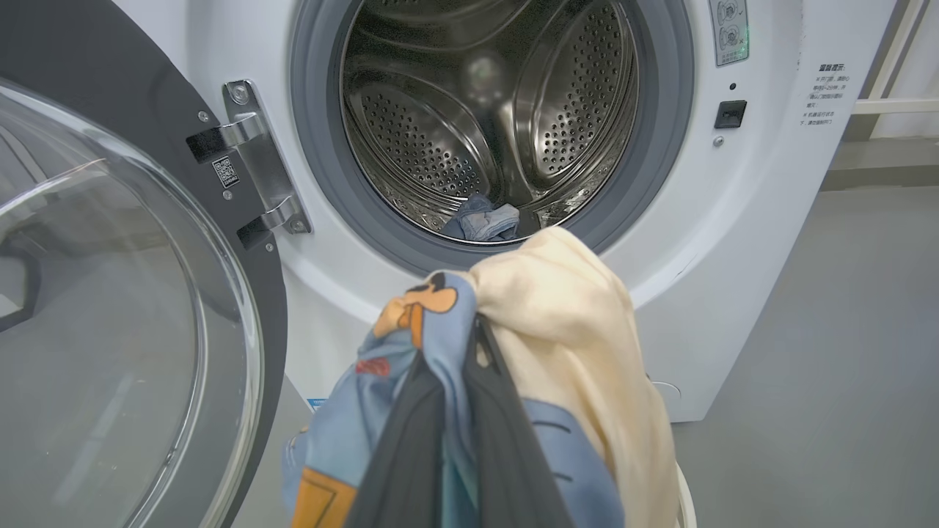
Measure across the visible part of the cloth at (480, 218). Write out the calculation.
Physical span ≈ 8.9 cm
Endpoints: (454, 214), (517, 224)
Apparent span = √((517 - 454)² + (224 - 214)²) = 64 px
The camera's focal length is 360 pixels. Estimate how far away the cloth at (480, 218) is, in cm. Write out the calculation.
Distance from the camera = focal length × physical span / apparent span = 360 × 8.9 / 64 = 50.1 cm
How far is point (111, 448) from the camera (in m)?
0.190
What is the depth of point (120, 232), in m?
0.181
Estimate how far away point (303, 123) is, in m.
0.280
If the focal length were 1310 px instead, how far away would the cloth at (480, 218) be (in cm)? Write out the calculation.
Distance from the camera = focal length × physical span / apparent span = 1310 × 8.9 / 64 = 182.2 cm
